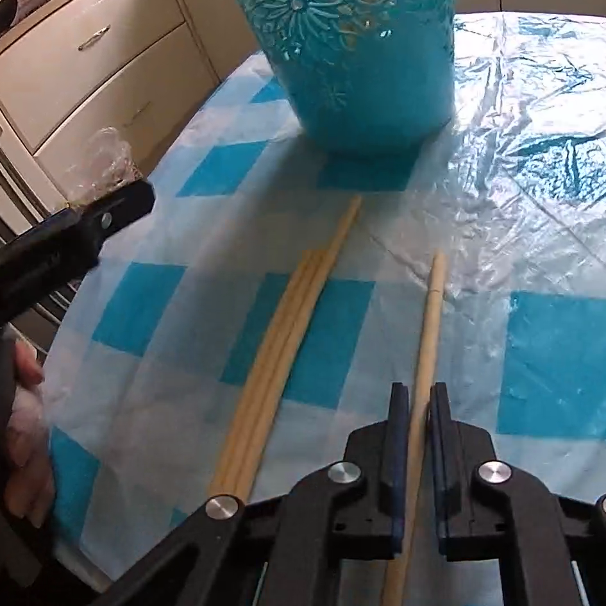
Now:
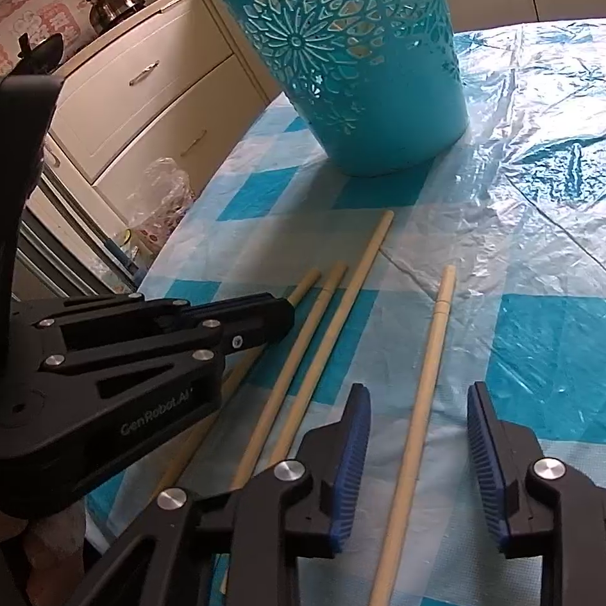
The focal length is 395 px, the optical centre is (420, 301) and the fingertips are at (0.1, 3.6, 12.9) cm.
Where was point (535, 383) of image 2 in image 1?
[553, 382]
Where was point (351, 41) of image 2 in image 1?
[360, 10]
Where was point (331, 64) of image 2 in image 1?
[333, 32]
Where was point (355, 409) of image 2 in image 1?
[400, 407]
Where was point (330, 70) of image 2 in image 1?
[330, 38]
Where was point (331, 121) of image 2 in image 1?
[319, 94]
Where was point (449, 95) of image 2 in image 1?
[444, 78]
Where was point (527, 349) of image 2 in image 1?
[542, 348]
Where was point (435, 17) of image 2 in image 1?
out of view
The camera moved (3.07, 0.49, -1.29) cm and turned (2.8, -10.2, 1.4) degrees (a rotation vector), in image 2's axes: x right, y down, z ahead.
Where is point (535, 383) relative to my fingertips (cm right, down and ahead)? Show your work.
Same point in image 1: (553, 382)
Lens distortion: small
Without the rotation = (553, 382) rotated by (-2.8, 10.2, -1.4) degrees = (642, 405)
Shift in x = 642 - 535 = 107 px
Pixels from centre = 642 - 420 = 222 px
Depth = (focal length · move right - pixels from centre · move ahead) / shift = (395 · 3.07 - 222 · (-1.29)) / 107 = (1212.65 - (-286.38)) / 107 = 1499.03 / 107 = 14.0 cm
Right of the camera ≈ 4.3 cm
Down from the camera ≈ 3.0 cm
Offset = (right, down, depth) - fingertips = (4.3, 3.0, 14.0) - (0.1, 3.6, 12.9) = (4.2, -0.6, 1.1) cm
Is that point where the fingertips would close? maybe
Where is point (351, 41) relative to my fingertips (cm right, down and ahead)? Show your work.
Same point in image 1: (360, 10)
Lens distortion: significant, but it mostly cancels in the depth
Without the rotation = (360, 10) rotated by (-2.8, 10.2, -1.4) degrees = (425, 43)
Shift in x = 425 - 351 = 74 px
Pixels from centre = 425 - 420 = 5 px
Depth = (focal length · move right - pixels from centre · move ahead) / shift = (395 · 3.07 - 5 · (-1.29)) / 74 = (1212.65 - (-6.45)) / 74 = 1219.1 / 74 = 16.5 cm
Right of the camera ≈ -3.5 cm
Down from the camera ≈ -13.1 cm
Offset = (right, down, depth) - fingertips = (-3.5, -13.1, 16.5) - (0.1, 3.6, 12.9) = (-3.6, -16.7, 3.6) cm
Is that point where the fingertips would close? no
